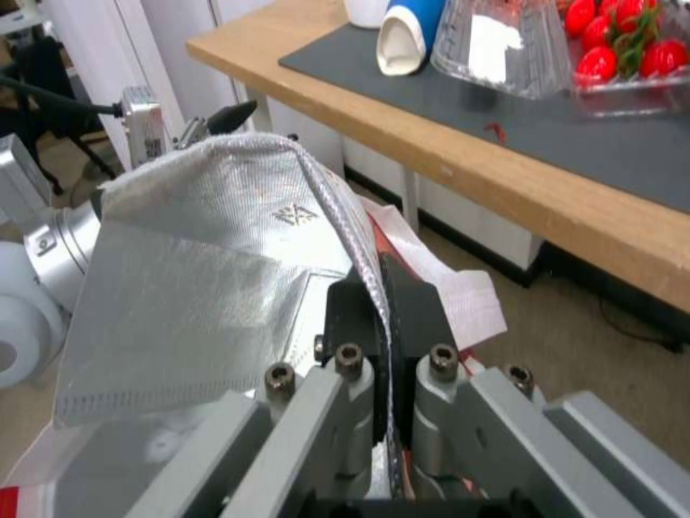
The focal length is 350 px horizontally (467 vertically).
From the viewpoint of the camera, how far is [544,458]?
0.062m

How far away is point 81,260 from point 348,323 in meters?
0.286

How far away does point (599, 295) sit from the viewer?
3.475ft

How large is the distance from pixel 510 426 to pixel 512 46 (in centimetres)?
34.8

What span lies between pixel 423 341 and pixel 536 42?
1.078 ft

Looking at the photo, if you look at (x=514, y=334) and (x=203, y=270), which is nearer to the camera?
(x=203, y=270)

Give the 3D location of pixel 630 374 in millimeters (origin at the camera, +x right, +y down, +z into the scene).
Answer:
(745, 224, 904)

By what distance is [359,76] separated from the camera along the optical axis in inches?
16.72

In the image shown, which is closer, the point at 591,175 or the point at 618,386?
the point at 591,175

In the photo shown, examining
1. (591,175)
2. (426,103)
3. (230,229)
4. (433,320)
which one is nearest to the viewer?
(433,320)

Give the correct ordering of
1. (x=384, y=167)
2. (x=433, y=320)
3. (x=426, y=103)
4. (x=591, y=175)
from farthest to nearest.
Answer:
(x=384, y=167), (x=426, y=103), (x=591, y=175), (x=433, y=320)

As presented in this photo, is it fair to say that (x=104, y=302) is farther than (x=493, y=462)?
Yes

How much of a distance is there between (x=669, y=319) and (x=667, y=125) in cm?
90.9

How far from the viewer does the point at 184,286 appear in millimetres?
183

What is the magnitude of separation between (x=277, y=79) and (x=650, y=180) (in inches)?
16.38

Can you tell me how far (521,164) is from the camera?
0.847 ft

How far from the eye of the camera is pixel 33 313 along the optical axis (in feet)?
0.920

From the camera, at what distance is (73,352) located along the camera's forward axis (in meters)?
0.179

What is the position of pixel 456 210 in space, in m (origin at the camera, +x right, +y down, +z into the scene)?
(0.393, -0.132, 1.236)

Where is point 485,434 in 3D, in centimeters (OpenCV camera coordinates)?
(3.0, 2.8, 7.6)

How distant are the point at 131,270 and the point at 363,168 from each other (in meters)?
1.435

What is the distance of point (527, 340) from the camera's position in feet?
3.336

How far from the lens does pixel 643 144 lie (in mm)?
244
